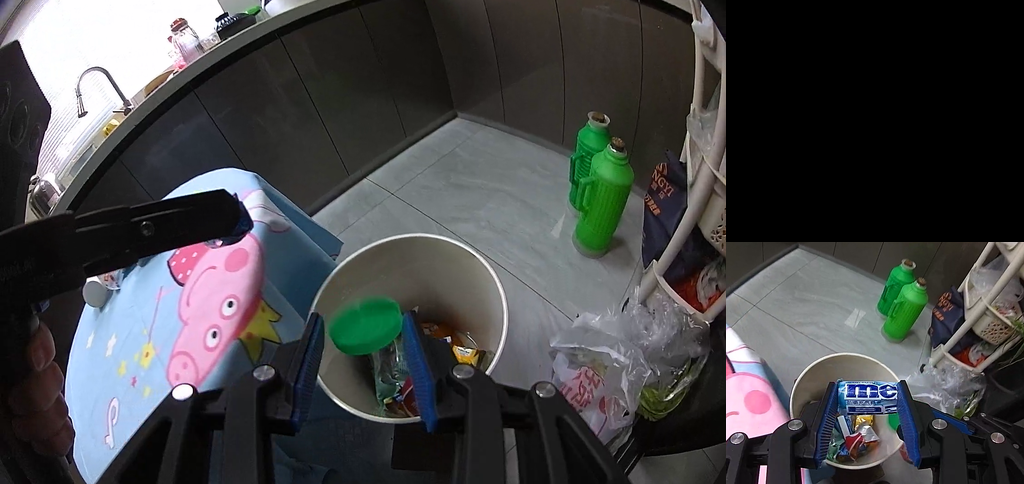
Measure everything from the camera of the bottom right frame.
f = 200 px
> How far from the camera would you say the blue-and-white candy wrapper at pixel (868, 397) is (inches)? A rough figure will do.
5 inches
> The round cream paper bin at pixel (809, 379) to the blue-and-white candy wrapper at pixel (868, 397), how far (inches)? A rough figure will do.
9 inches
> Would you say the surface at (957, 449) lies more than 2 inches from where the camera is? Yes or no?
Yes
> Determine whether the round cream paper bin at pixel (809, 379) is located at a distance greater than 20 inches from the camera. Yes or no?
No
